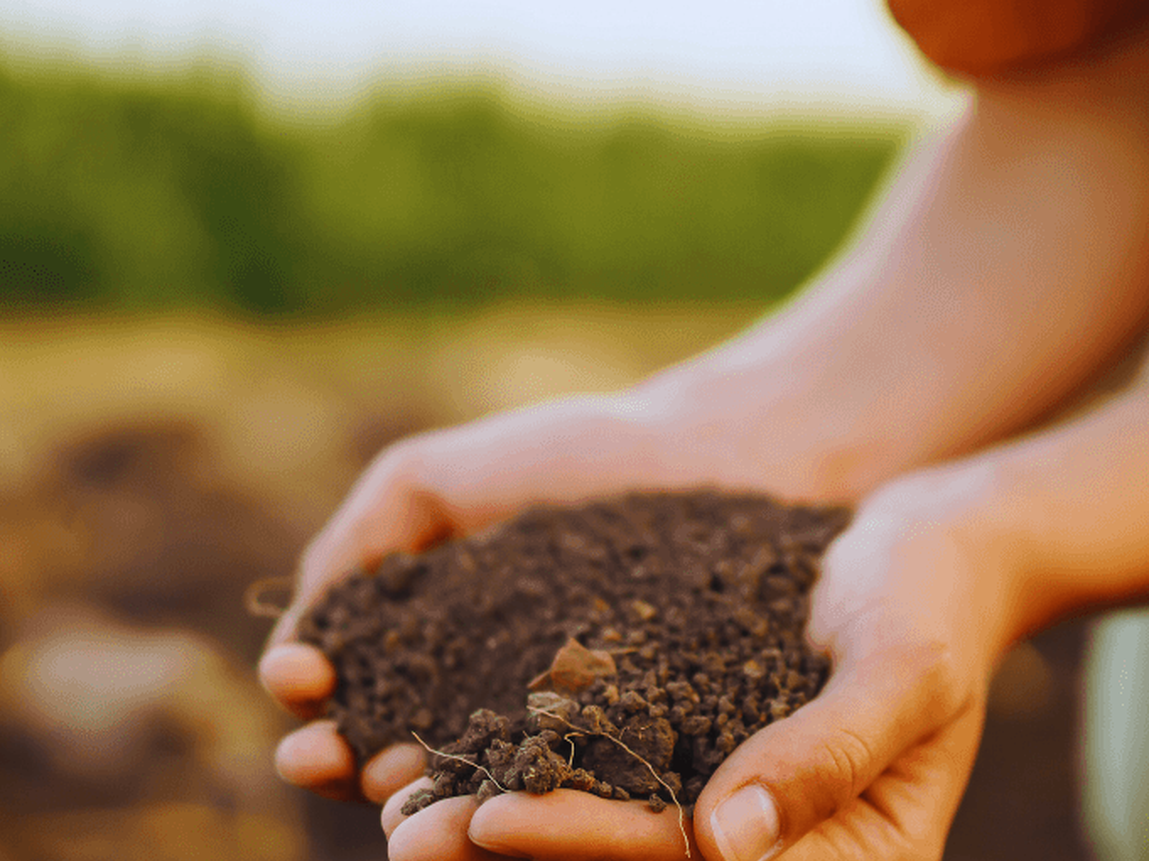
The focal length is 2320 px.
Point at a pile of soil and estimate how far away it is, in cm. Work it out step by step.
Position in the image: (584, 647)
Opposite edges: (338, 684), (809, 603)
Size in the image = √((809 − 338)² + (684 − 603)²) = 478 px
Real size ≈ 12.0 cm
Depth = focal length × real size / size in the image = 2320 × 12.0 / 478 = 58.2 cm
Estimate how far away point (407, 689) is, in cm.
58.1
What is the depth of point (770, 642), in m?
0.570
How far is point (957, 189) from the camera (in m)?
0.737
